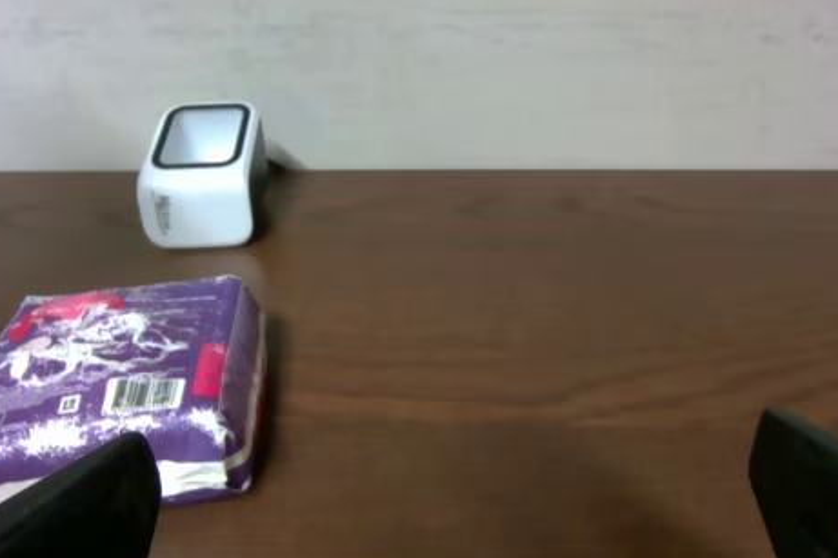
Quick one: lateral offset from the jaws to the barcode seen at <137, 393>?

left: 134 millimetres

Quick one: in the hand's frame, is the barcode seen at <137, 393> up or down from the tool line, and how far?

down: 89 millimetres

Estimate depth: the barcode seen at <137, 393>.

257 millimetres

